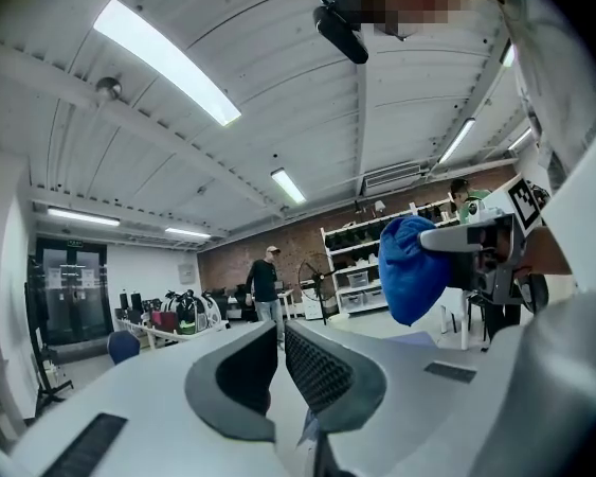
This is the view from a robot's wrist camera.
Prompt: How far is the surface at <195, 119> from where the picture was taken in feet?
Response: 4.0 feet

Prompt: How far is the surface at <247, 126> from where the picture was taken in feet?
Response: 5.2 feet

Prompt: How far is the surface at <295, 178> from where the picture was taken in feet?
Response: 9.8 feet

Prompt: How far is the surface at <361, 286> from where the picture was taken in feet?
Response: 10.2 feet

